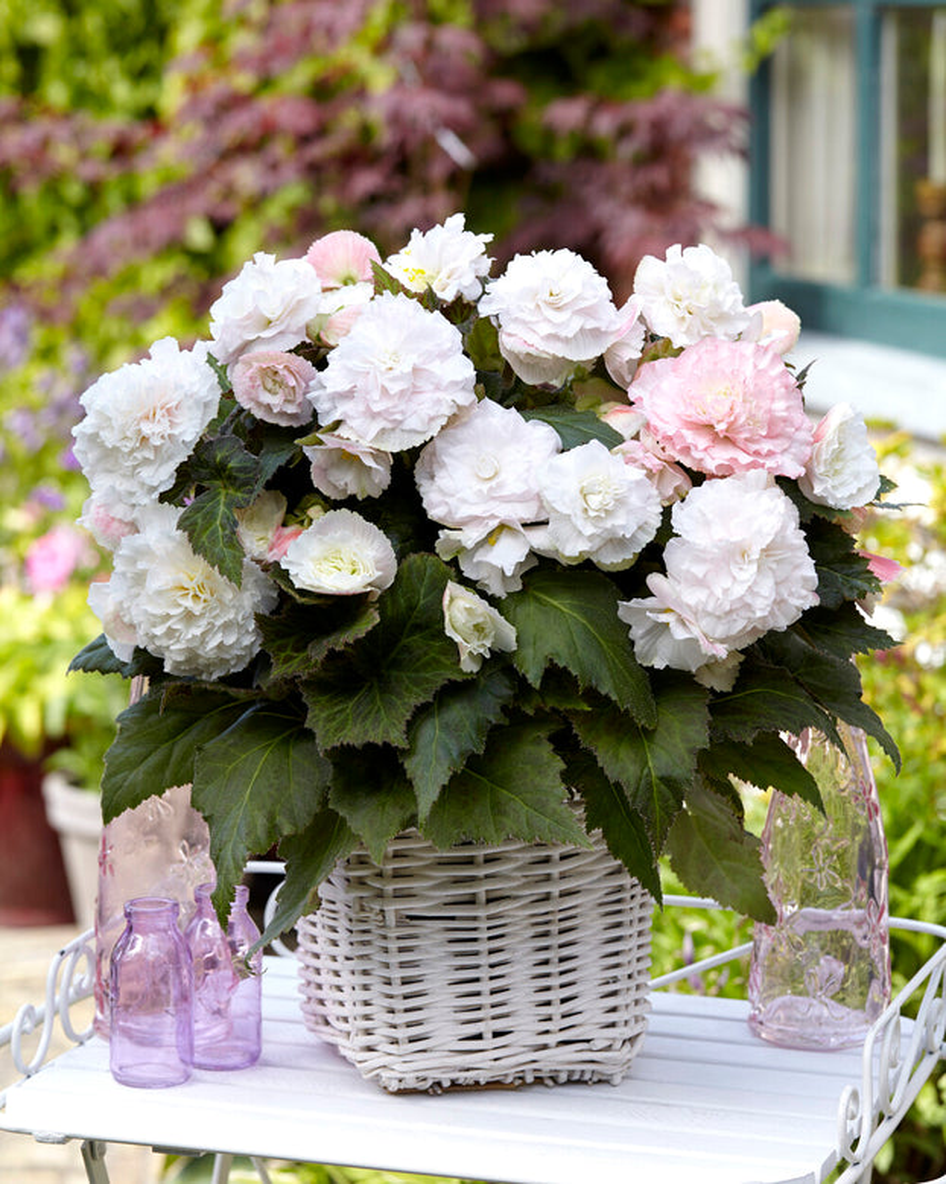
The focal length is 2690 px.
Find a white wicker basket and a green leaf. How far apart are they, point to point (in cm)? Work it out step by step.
White wicker basket: pixel (478, 964), depth: about 166.3 cm
Green leaf: pixel (257, 787), depth: about 160.1 cm
Difference in the image plane: about 17.4 cm
Depth difference = 166.3 - 160.1 = 6.2 cm
Straight-line distance = sqrt(difference in the image plane^2 + depth difference^2) = sqrt(17.4^2 + 6.2^2) = 18.5 cm
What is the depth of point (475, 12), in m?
4.030
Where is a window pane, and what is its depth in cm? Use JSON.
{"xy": [815, 145], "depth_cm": 408.7}
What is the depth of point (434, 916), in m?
1.660
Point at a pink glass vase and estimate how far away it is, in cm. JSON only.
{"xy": [825, 907], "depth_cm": 180.8}
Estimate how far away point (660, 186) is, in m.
3.908
